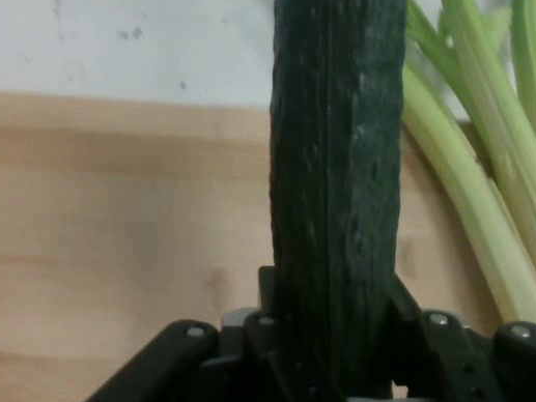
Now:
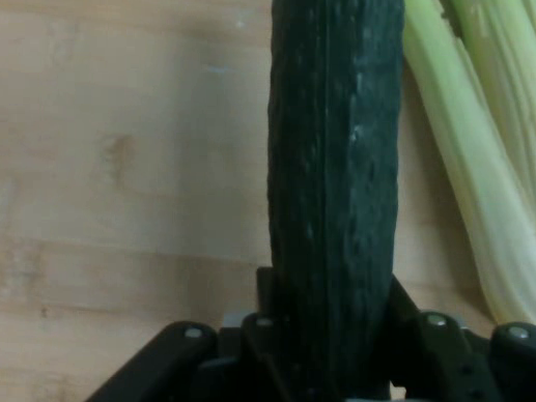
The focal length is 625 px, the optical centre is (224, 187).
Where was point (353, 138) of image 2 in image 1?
moved
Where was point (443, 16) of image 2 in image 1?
[476, 160]
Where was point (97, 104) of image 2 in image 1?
[195, 243]
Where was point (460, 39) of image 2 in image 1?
[494, 182]
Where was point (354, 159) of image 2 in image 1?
moved
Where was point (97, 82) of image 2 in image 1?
[194, 225]
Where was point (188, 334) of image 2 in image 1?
on the gripper
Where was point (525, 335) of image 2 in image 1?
on the gripper
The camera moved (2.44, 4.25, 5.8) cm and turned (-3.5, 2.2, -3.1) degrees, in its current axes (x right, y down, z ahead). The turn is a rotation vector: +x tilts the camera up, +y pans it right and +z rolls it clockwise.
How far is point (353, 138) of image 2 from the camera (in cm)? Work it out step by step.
Same point in image 1: it moved, so can't triangulate
Depth ~ 13.9 cm
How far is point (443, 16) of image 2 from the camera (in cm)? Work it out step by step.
Same point in image 1: (476, 160)
Lens distortion: small
With the camera's turn undone = (476, 160) rotated by (3.5, -2.2, 3.1) degrees = (452, 135)
Parallax in y = 135 - 16 = 119 px
Pixels from centre = 135 - 187 = -52 px
Depth = (focal length * move down - pixels from centre * move ahead) / parallax = (625 * 4.25 - (-52) * 5.8) / 119 = (2656.25 - (-301.6)) / 119 = 2957.85 / 119 = 24.9 cm
